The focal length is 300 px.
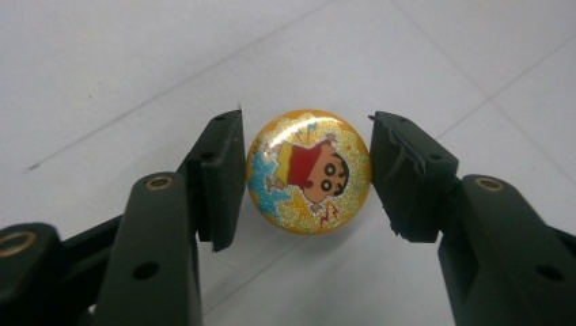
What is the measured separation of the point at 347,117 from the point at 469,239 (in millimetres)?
86

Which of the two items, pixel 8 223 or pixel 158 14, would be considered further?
pixel 158 14

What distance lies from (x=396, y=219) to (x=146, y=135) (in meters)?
0.112

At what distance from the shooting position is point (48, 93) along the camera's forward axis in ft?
0.456

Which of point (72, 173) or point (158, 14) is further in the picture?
point (158, 14)

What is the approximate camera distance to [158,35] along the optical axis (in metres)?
0.152

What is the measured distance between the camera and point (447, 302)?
0.392 ft

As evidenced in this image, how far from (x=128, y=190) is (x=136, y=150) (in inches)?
0.74

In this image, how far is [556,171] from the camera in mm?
141

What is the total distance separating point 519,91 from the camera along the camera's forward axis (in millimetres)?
153

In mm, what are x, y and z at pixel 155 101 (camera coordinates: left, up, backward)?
(64, 30, -141)

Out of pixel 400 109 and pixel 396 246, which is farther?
pixel 400 109

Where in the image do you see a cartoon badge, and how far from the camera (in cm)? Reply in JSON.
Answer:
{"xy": [309, 171], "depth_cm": 9.5}

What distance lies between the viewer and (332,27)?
0.159m

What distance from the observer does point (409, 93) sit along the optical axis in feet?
0.490

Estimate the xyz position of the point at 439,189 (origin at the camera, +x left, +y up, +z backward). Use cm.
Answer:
(-4.1, -0.7, -8.0)

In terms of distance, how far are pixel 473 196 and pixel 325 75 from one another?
99 millimetres

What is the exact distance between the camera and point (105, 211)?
0.123m
